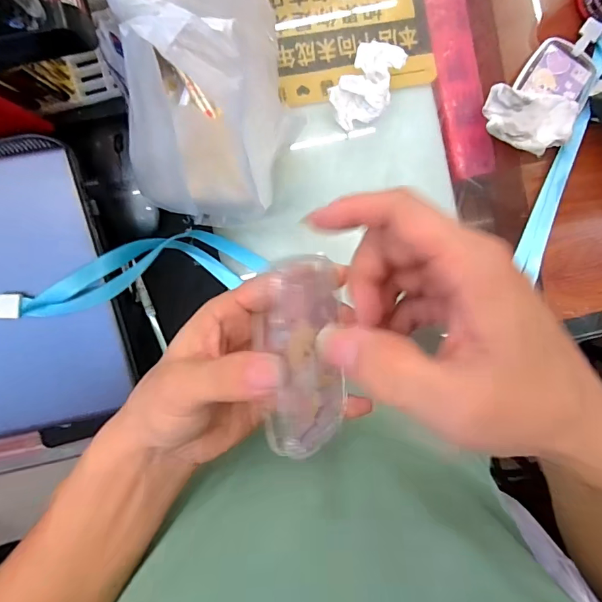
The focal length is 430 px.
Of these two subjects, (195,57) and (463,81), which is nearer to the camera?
(195,57)

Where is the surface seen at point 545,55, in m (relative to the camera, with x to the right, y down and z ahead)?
(0.249, -0.250, 0.397)

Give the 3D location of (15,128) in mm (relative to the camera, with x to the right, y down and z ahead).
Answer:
(-236, -145, 363)

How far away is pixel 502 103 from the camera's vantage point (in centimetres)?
38.4

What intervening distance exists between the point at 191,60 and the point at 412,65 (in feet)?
1.105

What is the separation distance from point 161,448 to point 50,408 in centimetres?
35.4

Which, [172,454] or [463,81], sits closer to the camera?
[172,454]

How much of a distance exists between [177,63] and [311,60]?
30.5cm

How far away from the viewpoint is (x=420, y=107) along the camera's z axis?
1.456 ft

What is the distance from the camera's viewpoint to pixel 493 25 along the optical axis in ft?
1.336

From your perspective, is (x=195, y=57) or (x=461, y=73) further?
(x=461, y=73)

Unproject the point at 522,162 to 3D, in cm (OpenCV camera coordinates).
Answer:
(23.3, -14.6, 42.2)

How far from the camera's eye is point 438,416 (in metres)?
0.146

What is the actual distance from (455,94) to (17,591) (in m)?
0.552

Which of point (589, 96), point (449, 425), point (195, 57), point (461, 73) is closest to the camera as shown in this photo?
point (449, 425)

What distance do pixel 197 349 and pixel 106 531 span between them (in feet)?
0.380

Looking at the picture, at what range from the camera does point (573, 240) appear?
17.48 inches

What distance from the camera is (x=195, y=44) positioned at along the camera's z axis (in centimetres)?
18.7

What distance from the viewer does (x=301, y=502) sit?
256 millimetres

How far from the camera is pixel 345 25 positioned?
1.413 feet

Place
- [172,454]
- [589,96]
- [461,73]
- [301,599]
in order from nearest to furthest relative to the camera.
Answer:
1. [301,599]
2. [172,454]
3. [589,96]
4. [461,73]

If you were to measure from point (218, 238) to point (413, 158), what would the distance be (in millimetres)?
221

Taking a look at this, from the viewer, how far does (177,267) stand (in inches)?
16.79
